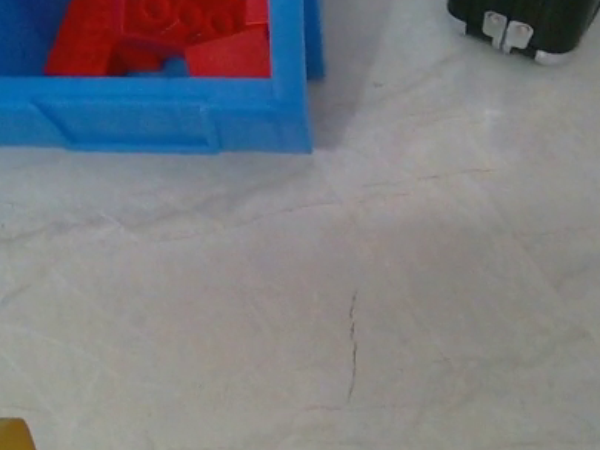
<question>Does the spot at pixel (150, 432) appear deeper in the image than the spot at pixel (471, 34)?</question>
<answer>no</answer>
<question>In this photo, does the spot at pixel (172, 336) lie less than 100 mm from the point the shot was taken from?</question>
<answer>no</answer>
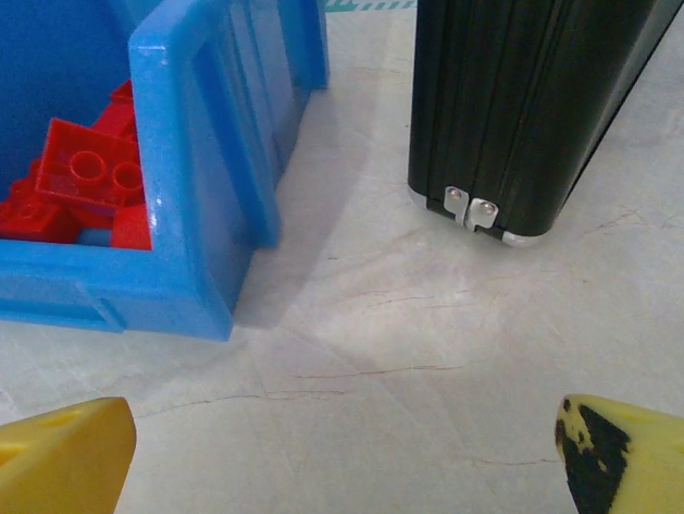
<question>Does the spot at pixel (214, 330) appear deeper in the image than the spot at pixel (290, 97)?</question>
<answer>no</answer>
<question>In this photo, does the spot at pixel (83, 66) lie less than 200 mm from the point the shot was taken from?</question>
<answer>no</answer>
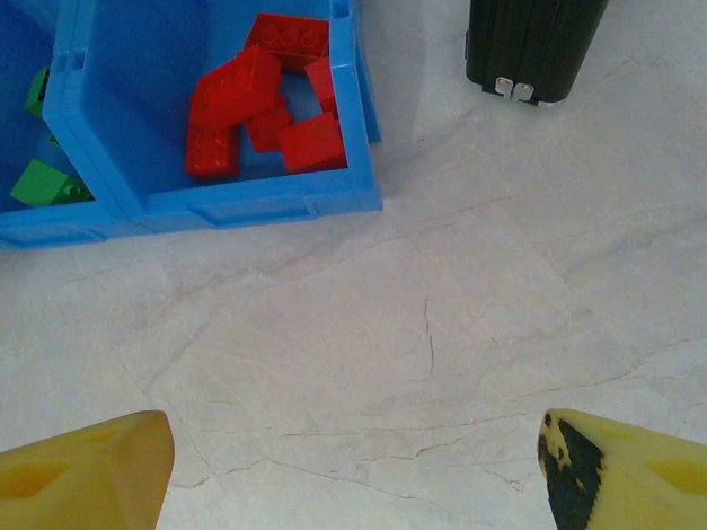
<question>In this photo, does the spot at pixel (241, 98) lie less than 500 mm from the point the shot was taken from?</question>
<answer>yes</answer>
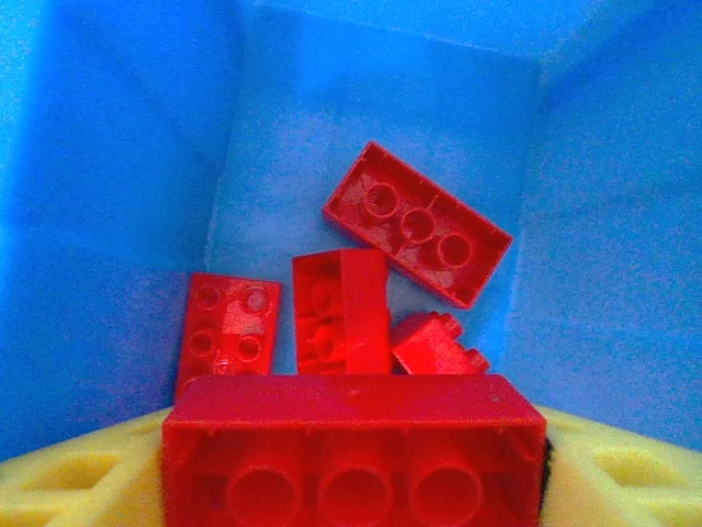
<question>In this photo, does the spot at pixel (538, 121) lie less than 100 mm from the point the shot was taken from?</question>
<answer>no</answer>
